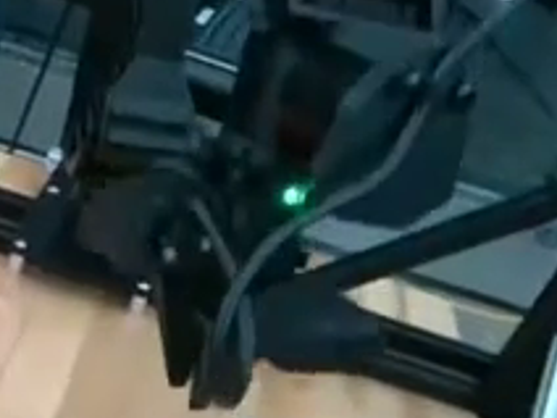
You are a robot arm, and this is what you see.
Q1. Need depth of the spot at pixel x=90, y=258 from the camera. [m] Roughly is fine.
A1. Approximately 0.71 m.

Q2. Depth to the spot at pixel x=553, y=38, please. [m] Roughly is fine.
A2. Approximately 3.92 m.

Q3. Tell me the distance from the viewpoint to the spot at pixel x=468, y=369. [m] Roughly is fine.
A3. Approximately 0.80 m.

Q4. Guess how far the spot at pixel x=453, y=240 is from the lens. [m] Roughly is fine.
A4. Approximately 0.70 m.

Q5. From this vantage point, how far off is the spot at pixel x=534, y=211? [m] Roughly is fine.
A5. Approximately 0.69 m.

Q6. What's the camera's distance to the spot at pixel x=524, y=282? [m] Roughly is fine.
A6. Approximately 3.23 m.

Q7. Looking at this photo, what's the depth of the spot at pixel x=219, y=266? [m] Roughly is fine.
A7. Approximately 0.40 m.

